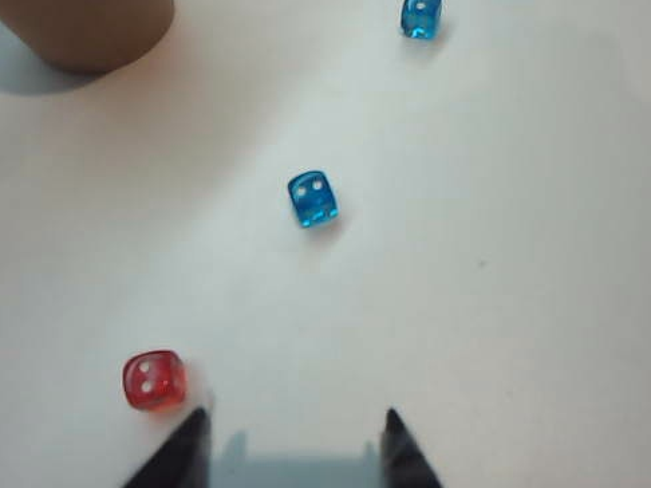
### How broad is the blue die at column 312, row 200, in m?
Looks like 0.01 meters.

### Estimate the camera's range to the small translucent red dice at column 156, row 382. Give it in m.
About 0.15 meters from the camera.

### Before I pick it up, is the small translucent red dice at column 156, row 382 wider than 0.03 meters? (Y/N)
N

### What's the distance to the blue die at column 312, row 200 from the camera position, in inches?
7 inches, roughly.

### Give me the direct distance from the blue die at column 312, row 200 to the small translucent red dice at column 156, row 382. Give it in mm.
About 59 millimeters apart.

